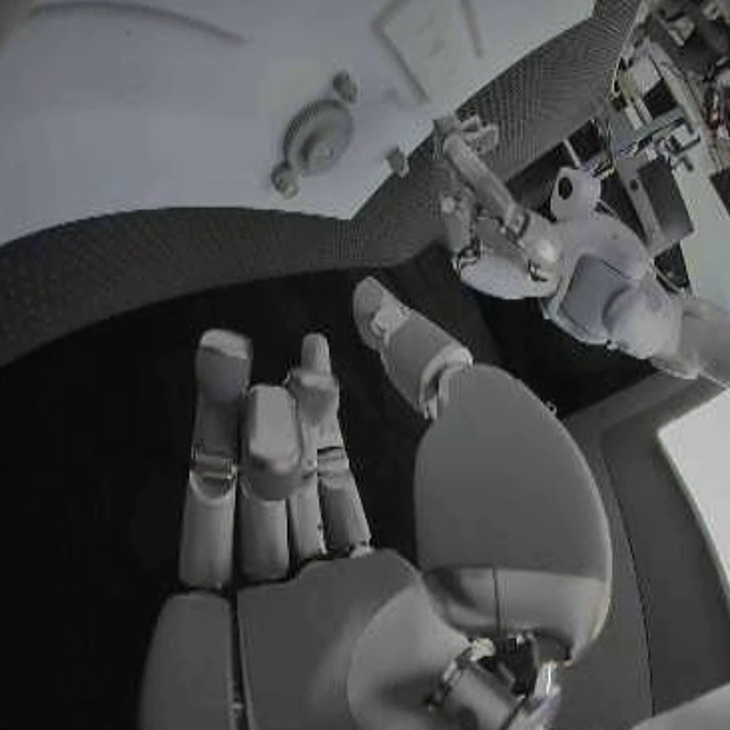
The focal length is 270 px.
real distance pixel (164, 158) to pixel (369, 256)	47 centimeters
farther-by pixel (411, 200) vs pixel (164, 158)	31 centimeters
depth of pixel (288, 180)	20 centimeters
d(pixel (397, 106), pixel (371, 242))	29 centimeters
range to pixel (371, 242)	51 centimeters
further back: pixel (397, 106) or pixel (214, 174)	Pixel (397, 106)
pixel (369, 256) distance to camera	57 centimeters
